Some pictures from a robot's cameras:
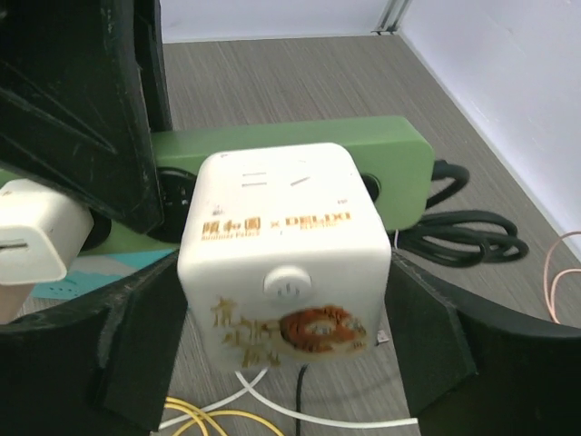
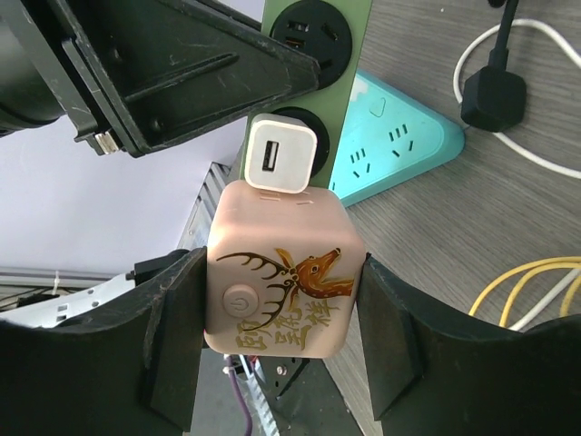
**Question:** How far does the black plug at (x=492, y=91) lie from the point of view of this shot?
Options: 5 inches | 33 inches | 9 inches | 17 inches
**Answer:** 9 inches

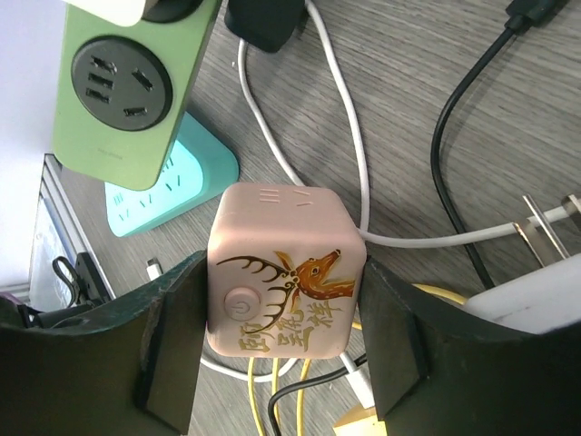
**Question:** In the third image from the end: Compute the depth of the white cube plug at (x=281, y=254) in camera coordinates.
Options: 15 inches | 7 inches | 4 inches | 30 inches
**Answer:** 4 inches

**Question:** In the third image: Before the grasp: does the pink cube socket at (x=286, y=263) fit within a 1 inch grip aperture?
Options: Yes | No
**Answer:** No

